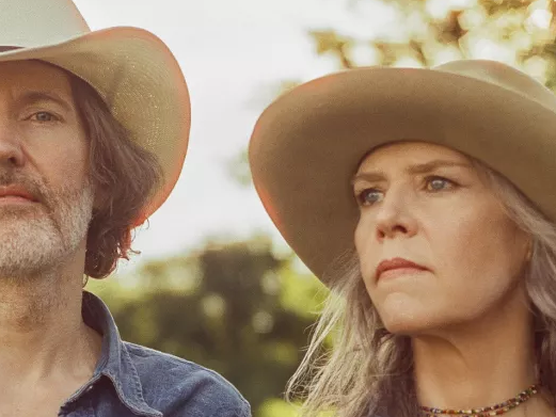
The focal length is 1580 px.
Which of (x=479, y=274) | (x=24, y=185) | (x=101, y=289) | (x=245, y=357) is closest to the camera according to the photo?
(x=479, y=274)

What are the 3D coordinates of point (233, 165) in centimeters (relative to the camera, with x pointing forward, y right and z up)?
(2026, -58, 55)

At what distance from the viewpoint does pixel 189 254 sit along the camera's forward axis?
42.8m

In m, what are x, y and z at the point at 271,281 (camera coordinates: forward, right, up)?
(41.12, -0.17, -1.89)

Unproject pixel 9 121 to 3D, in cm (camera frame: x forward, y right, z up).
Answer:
(394, -68, 22)

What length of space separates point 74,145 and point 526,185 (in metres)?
1.28

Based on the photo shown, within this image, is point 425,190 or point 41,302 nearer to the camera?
point 425,190

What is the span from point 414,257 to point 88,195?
1.23 m

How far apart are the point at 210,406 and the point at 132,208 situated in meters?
0.67

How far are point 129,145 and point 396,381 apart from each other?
1.27 metres

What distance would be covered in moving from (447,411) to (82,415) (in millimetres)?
963

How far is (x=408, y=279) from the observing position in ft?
10.6

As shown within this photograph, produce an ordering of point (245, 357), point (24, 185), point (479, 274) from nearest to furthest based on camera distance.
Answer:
point (479, 274)
point (24, 185)
point (245, 357)

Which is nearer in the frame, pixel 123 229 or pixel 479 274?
pixel 479 274

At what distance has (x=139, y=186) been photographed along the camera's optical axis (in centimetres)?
445

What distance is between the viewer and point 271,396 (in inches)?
1487

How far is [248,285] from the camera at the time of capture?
4078 cm

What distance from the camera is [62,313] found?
13.2ft

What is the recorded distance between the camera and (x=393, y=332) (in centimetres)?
342

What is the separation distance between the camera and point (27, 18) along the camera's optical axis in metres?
4.12

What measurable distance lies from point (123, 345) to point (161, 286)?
38.2m

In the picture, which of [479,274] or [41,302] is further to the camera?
[41,302]

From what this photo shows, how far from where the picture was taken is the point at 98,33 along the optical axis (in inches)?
159
